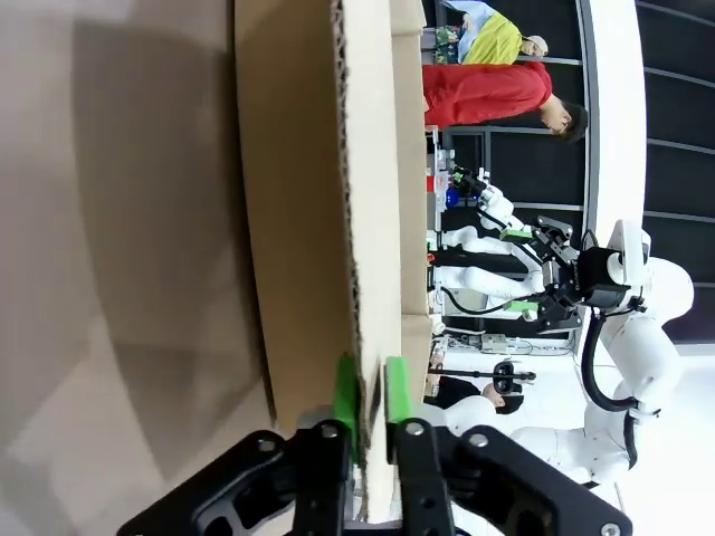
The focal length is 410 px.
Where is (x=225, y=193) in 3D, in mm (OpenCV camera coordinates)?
(-79, -49, 232)

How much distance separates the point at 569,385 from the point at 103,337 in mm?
4990

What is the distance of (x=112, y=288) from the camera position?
15.2 cm

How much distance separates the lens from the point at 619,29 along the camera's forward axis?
3.18 metres

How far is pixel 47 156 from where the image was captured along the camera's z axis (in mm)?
114

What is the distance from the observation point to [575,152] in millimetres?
4024

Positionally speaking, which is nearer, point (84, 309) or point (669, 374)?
point (84, 309)

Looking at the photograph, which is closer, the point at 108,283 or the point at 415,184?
the point at 108,283

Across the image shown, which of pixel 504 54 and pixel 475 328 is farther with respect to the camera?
pixel 475 328

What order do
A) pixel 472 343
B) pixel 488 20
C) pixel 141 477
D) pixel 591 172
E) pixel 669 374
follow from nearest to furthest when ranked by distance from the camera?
pixel 141 477
pixel 669 374
pixel 488 20
pixel 591 172
pixel 472 343

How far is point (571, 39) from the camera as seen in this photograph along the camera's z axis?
11.741 ft

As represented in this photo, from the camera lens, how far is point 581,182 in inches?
162.35

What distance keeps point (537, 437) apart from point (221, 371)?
861mm

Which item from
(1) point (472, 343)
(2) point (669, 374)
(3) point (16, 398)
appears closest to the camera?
(3) point (16, 398)

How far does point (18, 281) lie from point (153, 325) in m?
0.08

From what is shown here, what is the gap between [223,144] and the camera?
0.23 meters

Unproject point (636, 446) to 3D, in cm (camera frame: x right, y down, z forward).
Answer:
(58.6, 36.0, 65.1)

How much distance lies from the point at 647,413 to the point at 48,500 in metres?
0.74

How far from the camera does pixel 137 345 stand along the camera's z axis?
0.550 ft

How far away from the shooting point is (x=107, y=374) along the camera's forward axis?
0.487ft

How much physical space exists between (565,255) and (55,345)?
53.9 centimetres

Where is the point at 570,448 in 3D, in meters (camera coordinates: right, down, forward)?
(0.492, 0.401, 0.784)

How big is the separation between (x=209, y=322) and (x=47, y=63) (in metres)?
0.16
